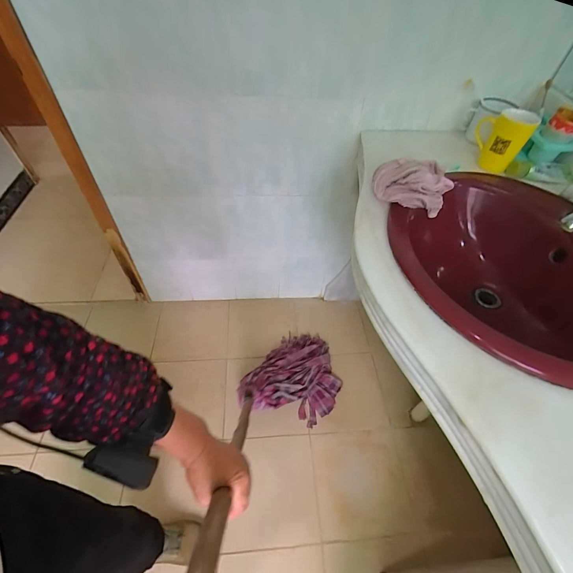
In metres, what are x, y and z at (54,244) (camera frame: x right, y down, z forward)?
(-1.292, -0.236, 1.729)

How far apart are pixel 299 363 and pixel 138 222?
780 mm

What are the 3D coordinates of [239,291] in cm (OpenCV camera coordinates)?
(-21.8, 2.3, 145.3)

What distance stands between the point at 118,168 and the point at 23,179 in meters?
1.32

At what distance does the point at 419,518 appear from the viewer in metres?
0.98

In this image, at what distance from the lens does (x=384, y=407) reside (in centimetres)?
120.8

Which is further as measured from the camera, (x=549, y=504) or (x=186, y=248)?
(x=186, y=248)

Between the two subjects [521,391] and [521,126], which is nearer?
[521,391]

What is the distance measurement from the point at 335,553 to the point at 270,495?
24.0cm

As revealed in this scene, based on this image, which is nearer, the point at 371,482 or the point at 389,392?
the point at 371,482

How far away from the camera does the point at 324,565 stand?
2.937 ft

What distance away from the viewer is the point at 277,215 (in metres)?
1.12

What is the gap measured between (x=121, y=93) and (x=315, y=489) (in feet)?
4.10

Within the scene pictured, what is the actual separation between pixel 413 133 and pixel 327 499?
3.753 feet

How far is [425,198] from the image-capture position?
1.976 ft

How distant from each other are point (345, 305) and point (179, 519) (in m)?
1.01

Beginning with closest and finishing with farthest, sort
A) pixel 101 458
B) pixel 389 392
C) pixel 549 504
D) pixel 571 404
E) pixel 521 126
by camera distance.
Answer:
pixel 101 458, pixel 549 504, pixel 571 404, pixel 521 126, pixel 389 392

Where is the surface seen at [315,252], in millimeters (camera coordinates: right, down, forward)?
(116, -139, 1264)

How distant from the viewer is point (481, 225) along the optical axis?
0.69m

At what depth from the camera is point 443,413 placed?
1.496 ft

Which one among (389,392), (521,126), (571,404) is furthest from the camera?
(389,392)

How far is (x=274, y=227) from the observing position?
1163 millimetres

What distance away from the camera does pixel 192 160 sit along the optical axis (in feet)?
2.96
